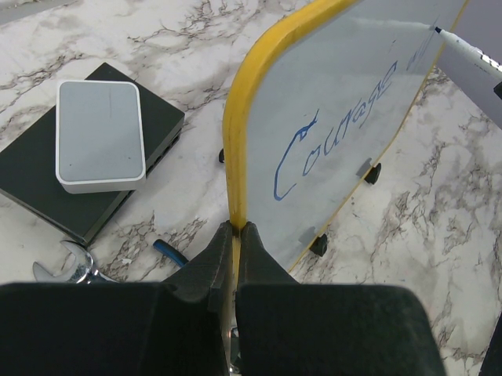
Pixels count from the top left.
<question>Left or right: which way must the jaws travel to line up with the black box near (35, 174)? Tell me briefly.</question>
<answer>That's left.</answer>
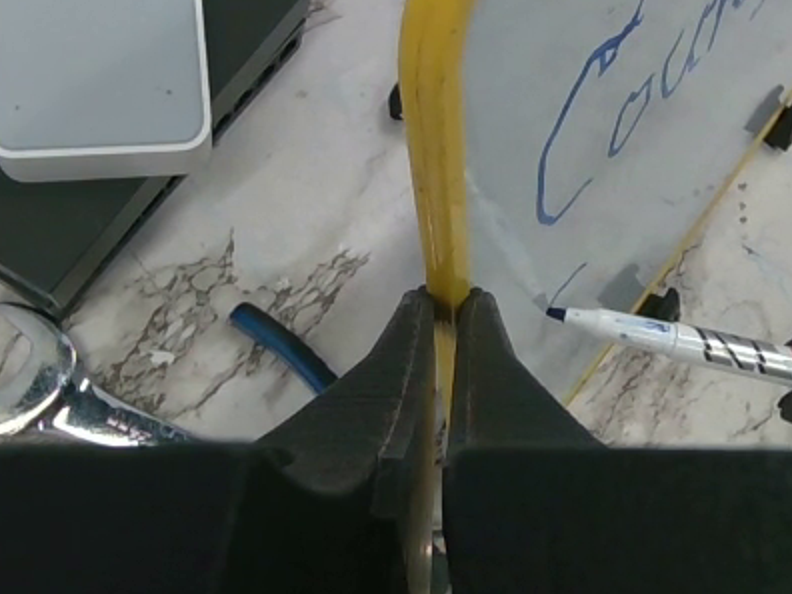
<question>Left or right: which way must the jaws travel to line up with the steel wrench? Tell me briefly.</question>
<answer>That's left.</answer>
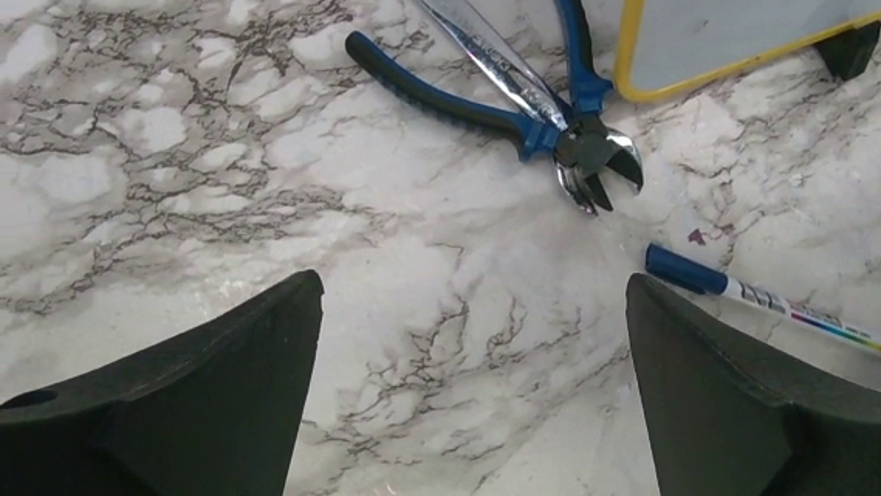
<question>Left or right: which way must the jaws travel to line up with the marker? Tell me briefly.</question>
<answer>That's right.</answer>
